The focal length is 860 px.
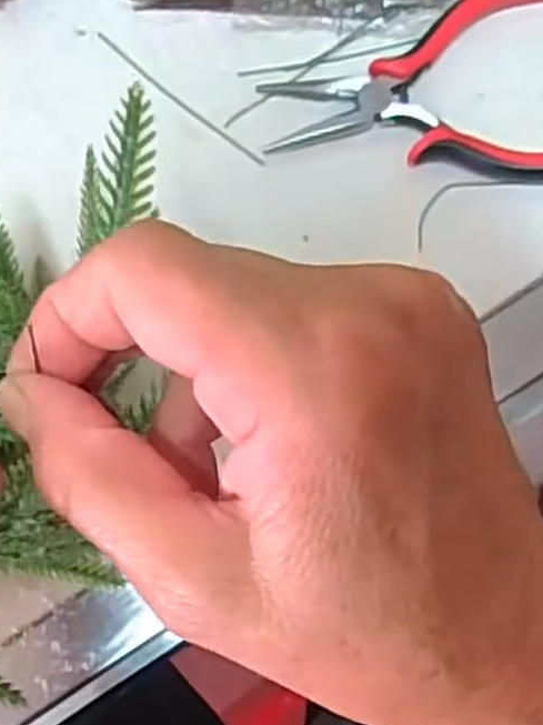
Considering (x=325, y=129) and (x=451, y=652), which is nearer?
(x=451, y=652)

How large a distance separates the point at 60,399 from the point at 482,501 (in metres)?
0.081

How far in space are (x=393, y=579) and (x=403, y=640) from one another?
0.50 inches

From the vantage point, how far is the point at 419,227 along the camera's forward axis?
349 millimetres

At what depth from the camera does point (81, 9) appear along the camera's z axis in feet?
1.240

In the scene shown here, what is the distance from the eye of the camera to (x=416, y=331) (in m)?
0.144

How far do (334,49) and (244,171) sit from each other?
0.059 meters

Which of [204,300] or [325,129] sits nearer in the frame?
[204,300]

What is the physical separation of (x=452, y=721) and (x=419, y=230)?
227 millimetres

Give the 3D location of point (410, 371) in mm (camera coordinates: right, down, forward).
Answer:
(22, 2, 139)

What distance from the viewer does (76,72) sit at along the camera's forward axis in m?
0.371

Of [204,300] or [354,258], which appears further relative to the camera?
[354,258]

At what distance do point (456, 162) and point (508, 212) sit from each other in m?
0.027

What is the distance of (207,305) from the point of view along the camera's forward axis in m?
0.141

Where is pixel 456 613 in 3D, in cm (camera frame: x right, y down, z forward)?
(3.2, 4.4, 14.6)

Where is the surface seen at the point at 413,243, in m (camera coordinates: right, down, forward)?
(0.054, -0.043, 0.348)

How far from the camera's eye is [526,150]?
35.6 centimetres

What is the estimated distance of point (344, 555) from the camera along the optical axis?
0.454 feet

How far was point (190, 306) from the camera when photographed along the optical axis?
14.2 centimetres

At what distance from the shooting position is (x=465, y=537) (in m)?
0.147

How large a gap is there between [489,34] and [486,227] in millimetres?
76
